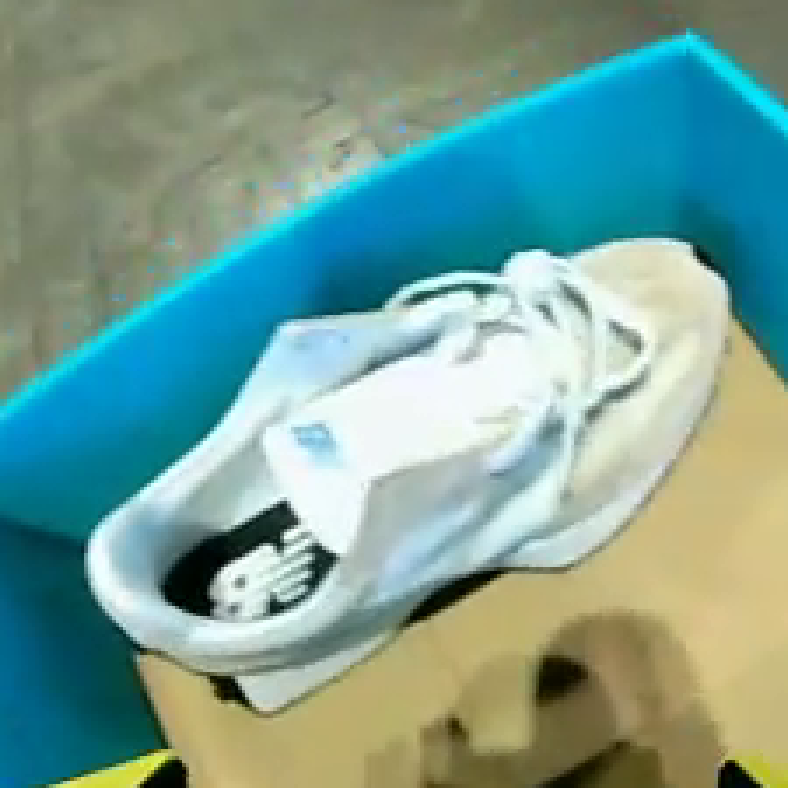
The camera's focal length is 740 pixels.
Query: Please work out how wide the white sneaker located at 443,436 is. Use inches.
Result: 4.1 inches
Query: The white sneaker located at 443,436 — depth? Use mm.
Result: 260 millimeters
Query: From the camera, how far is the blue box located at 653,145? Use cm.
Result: 29.0 centimeters
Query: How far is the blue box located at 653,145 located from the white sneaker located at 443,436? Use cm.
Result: 16.1 centimeters
